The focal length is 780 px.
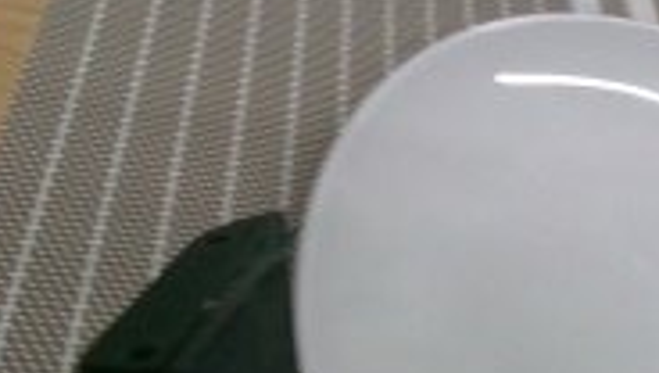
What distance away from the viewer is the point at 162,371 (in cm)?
6.7

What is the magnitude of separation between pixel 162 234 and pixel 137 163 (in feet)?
0.067

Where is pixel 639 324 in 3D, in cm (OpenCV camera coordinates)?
(7.6, 3.4, 17.9)

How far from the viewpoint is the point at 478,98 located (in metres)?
0.212

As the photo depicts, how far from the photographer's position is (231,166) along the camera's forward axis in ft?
0.640

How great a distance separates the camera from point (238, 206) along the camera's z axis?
0.621ft

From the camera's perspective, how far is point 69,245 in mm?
177

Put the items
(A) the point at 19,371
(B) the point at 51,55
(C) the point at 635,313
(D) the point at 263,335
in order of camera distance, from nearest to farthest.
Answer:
(D) the point at 263,335
(A) the point at 19,371
(C) the point at 635,313
(B) the point at 51,55

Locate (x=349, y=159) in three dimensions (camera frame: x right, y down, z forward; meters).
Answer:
(0.005, -0.006, 0.183)

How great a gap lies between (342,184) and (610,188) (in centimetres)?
7.6

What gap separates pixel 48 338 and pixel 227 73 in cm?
8.1

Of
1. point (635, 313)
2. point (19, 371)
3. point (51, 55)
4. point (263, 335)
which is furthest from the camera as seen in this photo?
point (51, 55)

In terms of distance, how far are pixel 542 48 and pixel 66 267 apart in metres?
0.139

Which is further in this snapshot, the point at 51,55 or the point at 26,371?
the point at 51,55

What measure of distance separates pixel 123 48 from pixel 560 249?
0.399 ft

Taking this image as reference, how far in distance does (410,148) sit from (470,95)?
0.029 m

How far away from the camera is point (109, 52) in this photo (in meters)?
0.209

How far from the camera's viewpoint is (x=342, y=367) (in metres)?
0.159

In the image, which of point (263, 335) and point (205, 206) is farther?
point (205, 206)

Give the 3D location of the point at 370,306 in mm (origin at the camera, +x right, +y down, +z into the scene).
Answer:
(9, 26, 169)

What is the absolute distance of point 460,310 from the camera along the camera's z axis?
173mm

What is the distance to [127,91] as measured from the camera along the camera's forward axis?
20.3 cm

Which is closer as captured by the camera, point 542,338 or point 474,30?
point 542,338
